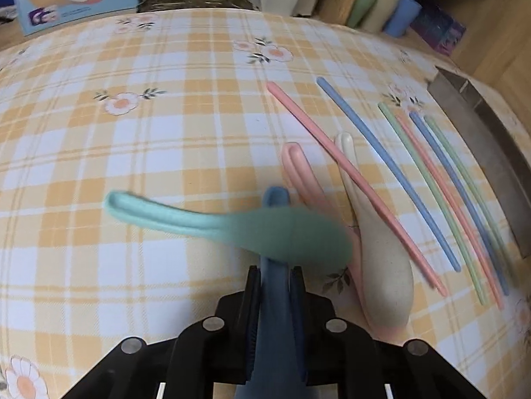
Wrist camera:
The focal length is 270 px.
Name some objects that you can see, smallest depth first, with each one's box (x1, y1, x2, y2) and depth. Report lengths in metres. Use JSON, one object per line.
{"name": "beige spoon", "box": [335, 132, 414, 341], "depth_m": 0.136}
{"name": "green chopstick", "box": [378, 102, 487, 305], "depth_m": 0.174}
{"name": "pink spoon", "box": [281, 143, 367, 318], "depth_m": 0.194}
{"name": "green chopstick", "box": [424, 115, 517, 284], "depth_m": 0.212}
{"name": "pink chopstick", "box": [395, 113, 503, 308], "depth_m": 0.217}
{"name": "blue chopstick", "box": [409, 111, 510, 296], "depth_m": 0.244}
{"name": "blue chopstick", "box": [317, 77, 461, 272], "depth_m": 0.246}
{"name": "dark blue box", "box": [410, 4, 466, 56], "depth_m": 0.496}

